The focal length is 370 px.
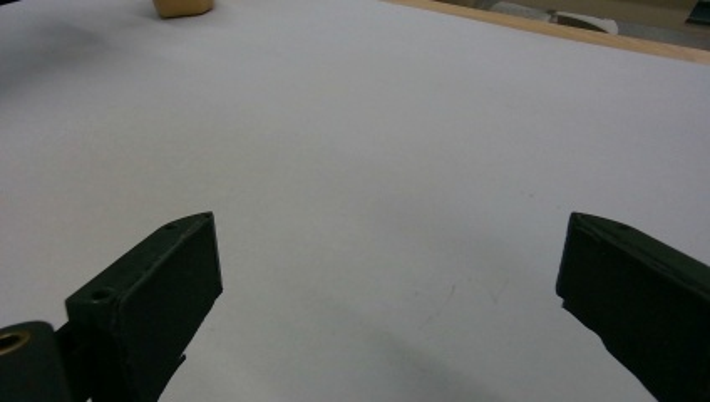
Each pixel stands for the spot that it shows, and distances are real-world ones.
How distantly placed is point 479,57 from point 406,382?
0.941 feet

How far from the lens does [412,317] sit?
15.4 centimetres

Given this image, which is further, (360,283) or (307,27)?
(307,27)

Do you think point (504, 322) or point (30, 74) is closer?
point (504, 322)

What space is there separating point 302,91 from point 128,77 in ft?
0.515

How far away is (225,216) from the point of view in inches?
7.75

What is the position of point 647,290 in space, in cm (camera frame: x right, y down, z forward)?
(5.6, 1.7, 6.9)

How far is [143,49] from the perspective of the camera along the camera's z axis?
35.1 centimetres

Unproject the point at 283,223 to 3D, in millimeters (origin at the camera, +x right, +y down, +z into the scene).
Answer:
(-37, 12, 192)

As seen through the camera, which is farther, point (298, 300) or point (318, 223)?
point (318, 223)

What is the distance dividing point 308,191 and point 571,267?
0.480 ft

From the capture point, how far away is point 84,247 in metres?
0.184

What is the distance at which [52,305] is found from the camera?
16.1 cm

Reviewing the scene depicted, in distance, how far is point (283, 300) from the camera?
16.1 cm

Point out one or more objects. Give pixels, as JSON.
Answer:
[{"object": "cup", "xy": [180, 7]}]

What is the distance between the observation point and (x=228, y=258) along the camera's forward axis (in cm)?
17.7

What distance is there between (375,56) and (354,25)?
0.249ft

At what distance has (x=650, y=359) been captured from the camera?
0.228 feet
